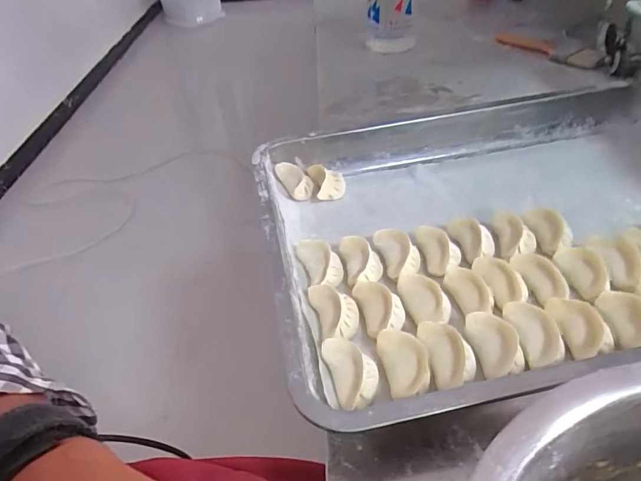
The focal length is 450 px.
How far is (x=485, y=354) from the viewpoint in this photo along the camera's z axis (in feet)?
1.062

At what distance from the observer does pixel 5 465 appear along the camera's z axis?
0.479 ft

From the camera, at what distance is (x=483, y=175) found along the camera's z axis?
1.661ft

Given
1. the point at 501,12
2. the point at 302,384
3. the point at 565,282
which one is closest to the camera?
the point at 302,384

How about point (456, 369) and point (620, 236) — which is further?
point (620, 236)

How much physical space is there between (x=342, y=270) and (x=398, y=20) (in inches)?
22.35

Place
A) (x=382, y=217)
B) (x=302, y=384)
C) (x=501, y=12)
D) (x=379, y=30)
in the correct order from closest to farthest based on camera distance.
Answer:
(x=302, y=384), (x=382, y=217), (x=379, y=30), (x=501, y=12)

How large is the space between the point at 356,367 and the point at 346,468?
2.48 inches

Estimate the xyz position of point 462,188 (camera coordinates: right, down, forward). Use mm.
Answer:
(156, -57, 492)

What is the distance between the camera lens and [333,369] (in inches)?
12.60

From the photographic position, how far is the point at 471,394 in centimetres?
26.4

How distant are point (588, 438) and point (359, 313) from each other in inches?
6.86

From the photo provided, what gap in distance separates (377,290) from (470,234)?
4.29 inches

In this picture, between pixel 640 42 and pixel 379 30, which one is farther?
pixel 379 30

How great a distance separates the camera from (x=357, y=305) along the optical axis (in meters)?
0.363

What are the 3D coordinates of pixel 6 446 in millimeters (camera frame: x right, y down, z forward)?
(-105, 69, 150)

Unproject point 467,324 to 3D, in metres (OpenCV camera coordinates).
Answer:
(0.111, 0.063, 0.337)

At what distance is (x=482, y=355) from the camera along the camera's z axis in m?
0.324

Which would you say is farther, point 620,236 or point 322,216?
point 322,216

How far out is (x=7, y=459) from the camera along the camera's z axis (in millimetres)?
147

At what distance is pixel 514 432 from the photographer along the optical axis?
206 millimetres

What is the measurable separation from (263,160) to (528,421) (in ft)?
1.230

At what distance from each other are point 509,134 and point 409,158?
0.400 ft
